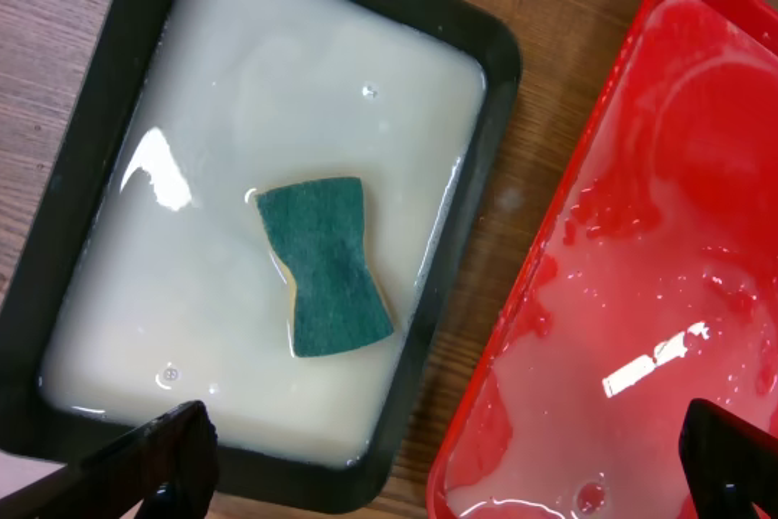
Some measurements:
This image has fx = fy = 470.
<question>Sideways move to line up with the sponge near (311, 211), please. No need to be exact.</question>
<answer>8 cm left to line up with the sponge.</answer>
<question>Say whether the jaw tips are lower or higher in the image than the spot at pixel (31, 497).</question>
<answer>In the image, the jaw tips appear higher than the spot at pixel (31, 497).</answer>
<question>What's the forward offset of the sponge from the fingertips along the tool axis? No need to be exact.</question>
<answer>About 17 cm, forward only.</answer>
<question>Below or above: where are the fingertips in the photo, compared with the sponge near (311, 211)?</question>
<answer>The fingertips appear below the sponge near (311, 211) in the photo.</answer>
